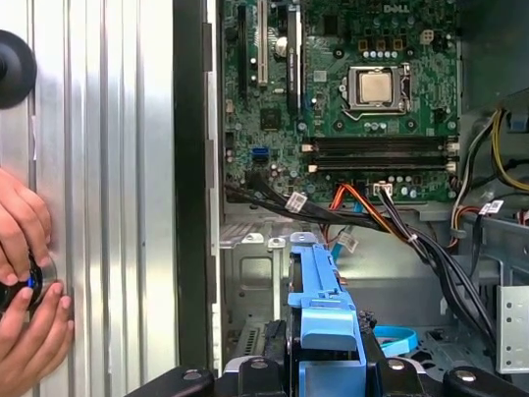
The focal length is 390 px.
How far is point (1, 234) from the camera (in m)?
0.37
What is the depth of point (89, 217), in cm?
42.4
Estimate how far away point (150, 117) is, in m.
0.42
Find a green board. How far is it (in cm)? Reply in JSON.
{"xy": [380, 21], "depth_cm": 40.3}
